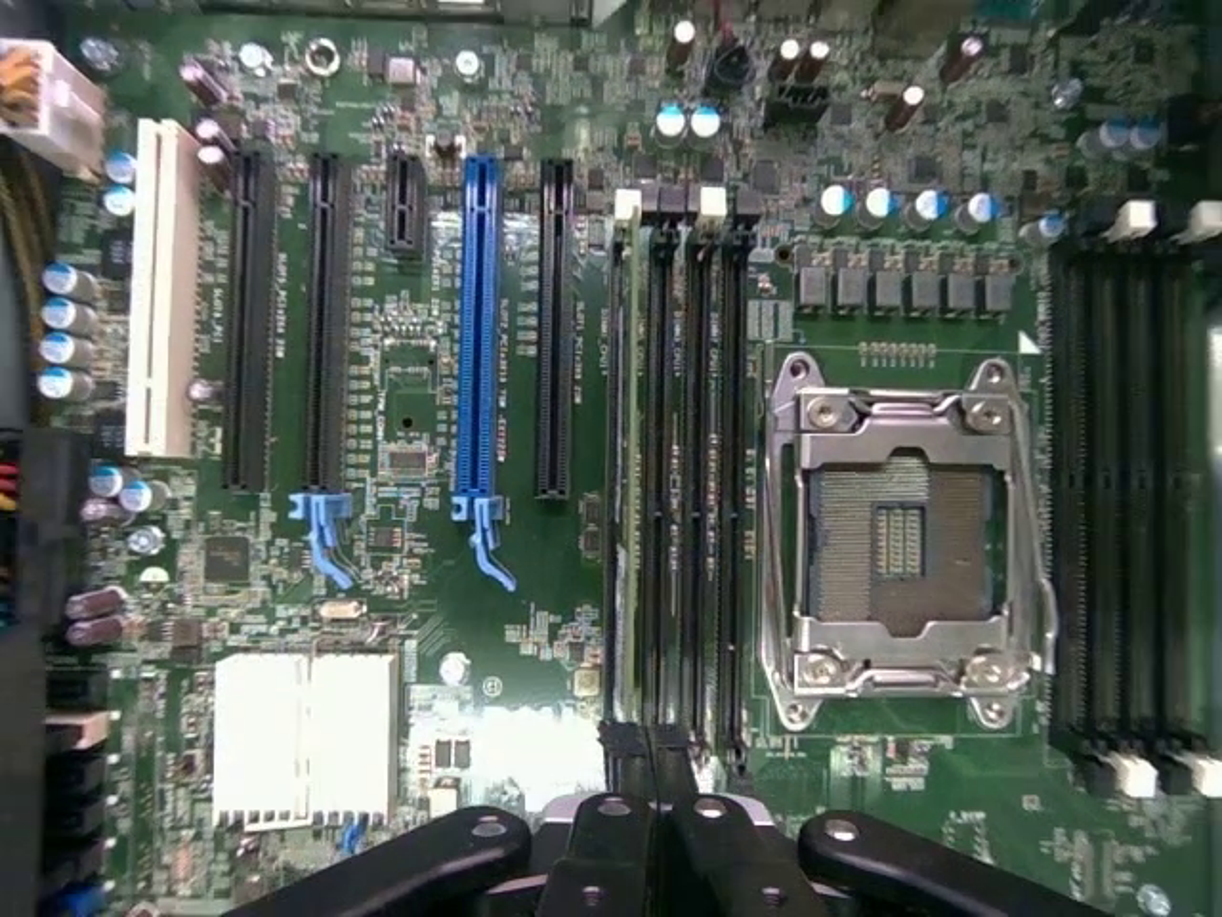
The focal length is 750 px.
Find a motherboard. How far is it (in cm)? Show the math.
Pixel: (718, 373)
Edge pixels: (92, 459), (1205, 457)
Size in the image = √((1205 − 92)² + (459 − 457)²) = 1113 px
True size ≈ 30.9 cm
Depth = focal length × true size ÷ size in the image = 750 × 30.9 ÷ 1113 = 20.8 cm
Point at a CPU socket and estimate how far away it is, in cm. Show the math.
Pixel: (905, 587)
Edge pixels: (906, 390), (906, 696)
Size in the image = 696 − 390 = 306 px
True size ≈ 8.4 cm
Depth = focal length × true size ÷ size in the image = 750 × 8.4 ÷ 306 = 20.6 cm
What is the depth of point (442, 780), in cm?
20.2
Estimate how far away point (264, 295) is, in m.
0.203
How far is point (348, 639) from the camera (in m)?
0.202
